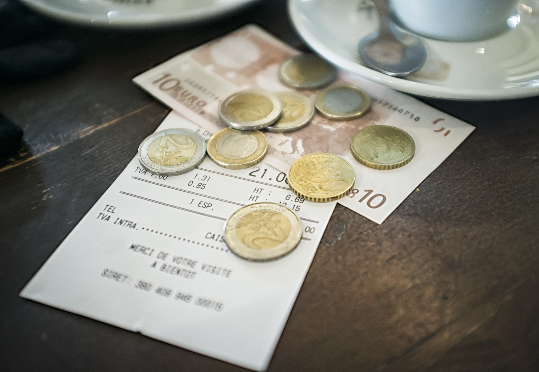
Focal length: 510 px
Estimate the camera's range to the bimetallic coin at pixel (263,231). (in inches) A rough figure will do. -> Approximately 7 inches
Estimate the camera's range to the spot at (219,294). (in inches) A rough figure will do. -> Approximately 6 inches
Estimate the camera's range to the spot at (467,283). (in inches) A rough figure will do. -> Approximately 6 inches
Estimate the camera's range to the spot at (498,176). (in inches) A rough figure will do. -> Approximately 7 inches
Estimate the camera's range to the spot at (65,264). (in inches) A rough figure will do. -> Approximately 7 inches
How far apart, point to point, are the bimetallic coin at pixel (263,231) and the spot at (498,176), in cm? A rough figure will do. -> Approximately 9 centimeters
